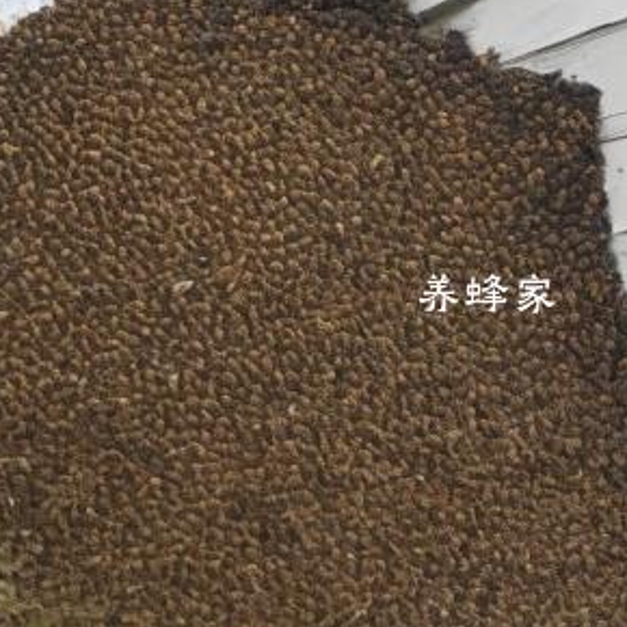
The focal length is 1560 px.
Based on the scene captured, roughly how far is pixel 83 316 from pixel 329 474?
585mm

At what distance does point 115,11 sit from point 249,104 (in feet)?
1.12

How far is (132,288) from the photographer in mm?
3159

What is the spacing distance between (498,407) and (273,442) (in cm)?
48

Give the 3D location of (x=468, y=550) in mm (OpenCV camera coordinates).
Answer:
(318, 488, 3197)

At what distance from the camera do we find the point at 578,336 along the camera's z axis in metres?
3.29

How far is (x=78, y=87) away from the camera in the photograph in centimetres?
326

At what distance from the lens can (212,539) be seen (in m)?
3.11

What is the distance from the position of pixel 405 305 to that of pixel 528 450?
40 centimetres

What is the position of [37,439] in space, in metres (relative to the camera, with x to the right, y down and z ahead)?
(-0.53, 0.25, 3.09)

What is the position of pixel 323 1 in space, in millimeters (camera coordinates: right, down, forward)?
(23, -707, 3535)

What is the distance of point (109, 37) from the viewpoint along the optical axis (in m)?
3.30

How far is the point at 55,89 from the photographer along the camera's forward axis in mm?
3245

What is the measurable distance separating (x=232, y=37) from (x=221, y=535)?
1046 mm

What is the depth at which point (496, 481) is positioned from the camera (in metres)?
3.22

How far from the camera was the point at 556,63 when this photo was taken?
3628mm

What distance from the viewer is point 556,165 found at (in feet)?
11.1

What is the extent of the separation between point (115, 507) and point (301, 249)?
0.64m
